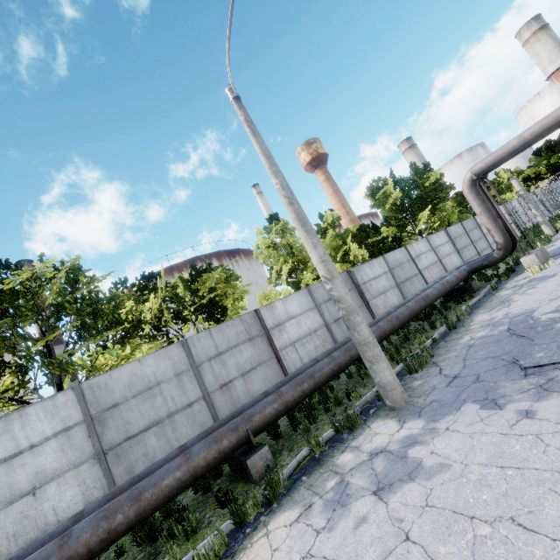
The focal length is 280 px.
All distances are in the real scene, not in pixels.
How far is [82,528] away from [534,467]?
648cm

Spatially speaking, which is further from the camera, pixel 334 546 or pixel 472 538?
pixel 334 546

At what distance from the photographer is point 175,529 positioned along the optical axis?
5156 mm

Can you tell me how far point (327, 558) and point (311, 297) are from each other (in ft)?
31.0

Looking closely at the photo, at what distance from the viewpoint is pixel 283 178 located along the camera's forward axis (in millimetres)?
6957

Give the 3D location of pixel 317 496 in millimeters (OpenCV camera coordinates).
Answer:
(602, 3505, 4531)

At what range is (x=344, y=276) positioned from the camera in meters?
13.9

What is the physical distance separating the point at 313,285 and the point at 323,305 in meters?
1.00

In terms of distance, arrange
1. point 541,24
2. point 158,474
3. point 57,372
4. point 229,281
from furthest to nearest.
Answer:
1. point 541,24
2. point 229,281
3. point 57,372
4. point 158,474

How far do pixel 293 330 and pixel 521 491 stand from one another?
8.57 m

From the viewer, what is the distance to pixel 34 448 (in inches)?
261

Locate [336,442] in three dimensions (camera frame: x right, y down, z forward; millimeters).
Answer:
(1199, 3449, 5949)

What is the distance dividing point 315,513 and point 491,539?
235 cm

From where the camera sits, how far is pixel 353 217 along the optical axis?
232 ft

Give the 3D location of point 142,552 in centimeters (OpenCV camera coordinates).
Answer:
(-269, 533, 547)

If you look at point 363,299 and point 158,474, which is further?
point 363,299

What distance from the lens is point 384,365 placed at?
6109 millimetres

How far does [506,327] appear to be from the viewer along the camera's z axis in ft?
24.5

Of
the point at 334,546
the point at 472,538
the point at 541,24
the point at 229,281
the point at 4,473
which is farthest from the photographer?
the point at 541,24

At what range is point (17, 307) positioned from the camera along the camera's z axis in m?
8.13

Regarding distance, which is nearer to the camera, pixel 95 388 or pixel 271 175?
pixel 271 175

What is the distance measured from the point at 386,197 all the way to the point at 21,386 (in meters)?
23.1

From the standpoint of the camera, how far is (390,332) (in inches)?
377
